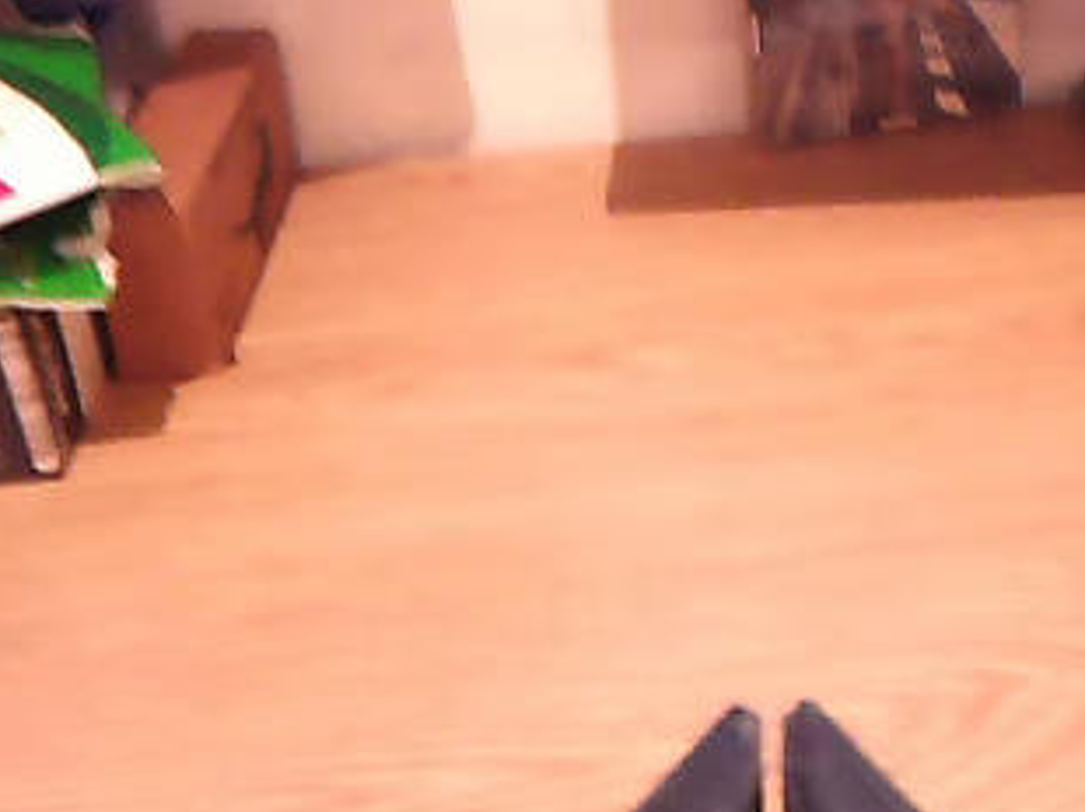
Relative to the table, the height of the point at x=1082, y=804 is 0.000 metres.
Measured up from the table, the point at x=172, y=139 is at 0.054 metres.
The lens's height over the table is 0.224 metres.
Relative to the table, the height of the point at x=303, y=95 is 0.027 metres.
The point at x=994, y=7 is 0.040 metres above the table.
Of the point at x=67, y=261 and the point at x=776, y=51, the point at x=67, y=261 is higher.
